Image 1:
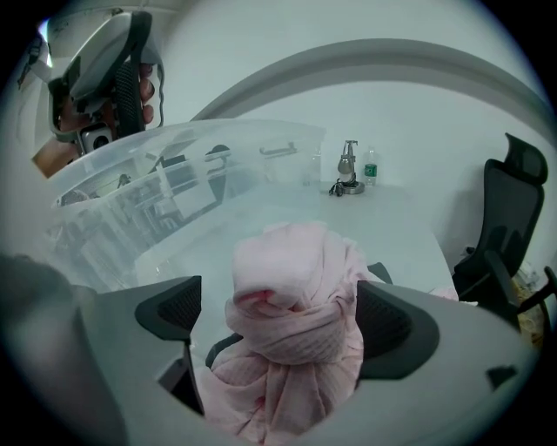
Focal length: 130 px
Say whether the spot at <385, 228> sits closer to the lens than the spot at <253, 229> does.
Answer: Yes
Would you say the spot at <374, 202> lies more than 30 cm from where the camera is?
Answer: Yes
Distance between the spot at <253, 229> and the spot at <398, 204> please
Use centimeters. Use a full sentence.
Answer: The distance separating the spot at <253, 229> and the spot at <398, 204> is roughly 60.3 cm.
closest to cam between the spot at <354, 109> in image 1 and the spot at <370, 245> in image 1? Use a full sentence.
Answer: Of the spot at <354, 109> in image 1 and the spot at <370, 245> in image 1, the shallower in depth is the spot at <370, 245> in image 1.
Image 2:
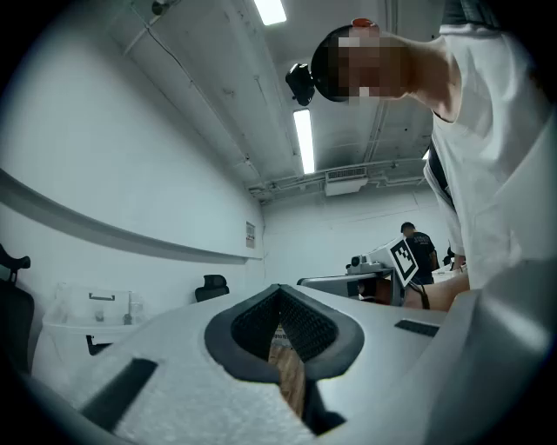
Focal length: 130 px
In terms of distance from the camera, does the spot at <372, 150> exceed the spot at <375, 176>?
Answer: No
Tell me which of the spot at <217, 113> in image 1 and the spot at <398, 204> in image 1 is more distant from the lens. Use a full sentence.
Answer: In terms of distance to the camera, between the spot at <217, 113> in image 1 and the spot at <398, 204> in image 1 the larger belongs to the spot at <217, 113> in image 1.
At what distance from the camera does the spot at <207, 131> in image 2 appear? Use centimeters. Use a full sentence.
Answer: From where the picture was taken, the spot at <207, 131> in image 2 is about 158.5 cm away.
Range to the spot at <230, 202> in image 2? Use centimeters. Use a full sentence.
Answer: From where the picture was taken, the spot at <230, 202> in image 2 is about 221.1 cm away.
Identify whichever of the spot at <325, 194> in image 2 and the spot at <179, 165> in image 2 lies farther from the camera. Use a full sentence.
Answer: Comparing how far the spot at <325, 194> in image 2 and the spot at <179, 165> in image 2 are from the camera, the farther is the spot at <325, 194> in image 2.
